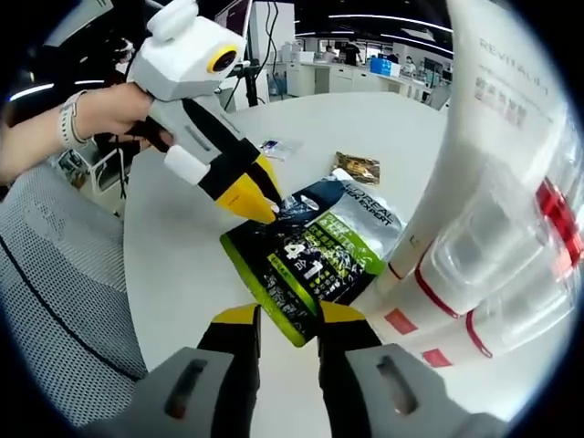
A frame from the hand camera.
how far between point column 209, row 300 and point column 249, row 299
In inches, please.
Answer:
1.2
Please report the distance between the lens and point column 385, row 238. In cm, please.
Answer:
15.7
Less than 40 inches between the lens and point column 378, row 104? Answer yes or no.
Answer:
yes
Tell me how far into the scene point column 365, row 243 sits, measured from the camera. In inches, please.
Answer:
6.0
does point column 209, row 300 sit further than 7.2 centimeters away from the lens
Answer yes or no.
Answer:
yes
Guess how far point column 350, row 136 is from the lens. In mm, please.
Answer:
303
